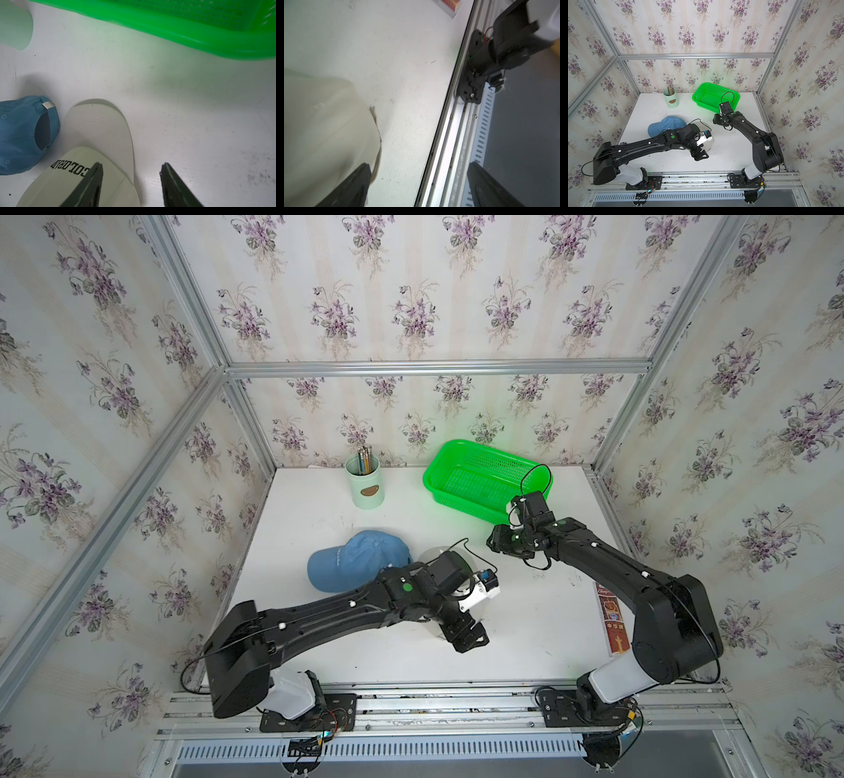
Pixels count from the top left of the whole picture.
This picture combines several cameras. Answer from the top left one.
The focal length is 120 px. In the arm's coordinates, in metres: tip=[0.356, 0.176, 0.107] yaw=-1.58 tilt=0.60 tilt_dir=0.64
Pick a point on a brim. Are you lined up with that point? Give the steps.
Brim: pixel (102, 129)
Going straight down, the gripper lands at: (153, 136)
Error right in the image: about -0.101 m
Error up in the image: about 0.002 m
Image right, in the arm's axes = (cos(yaw), sin(yaw)) = (cos(-1.58), sin(-1.58)) = (-0.009, -1.000)
Image up, in the arm's axes = (-sin(yaw), cos(yaw)) = (1.000, -0.009)
Move = error right * image right + error up * image up = -0.101 * (-0.009, -1.000) + 0.002 * (1.000, -0.009) = (0.003, 0.101) m
Target = tip + move = (0.356, 0.176) + (0.003, 0.101) = (0.359, 0.277) m
Distance to move = sqrt(0.003^2 + 0.101^2) = 0.101 m
Lined up (within 0.02 m)? 0.101 >= 0.02, so no
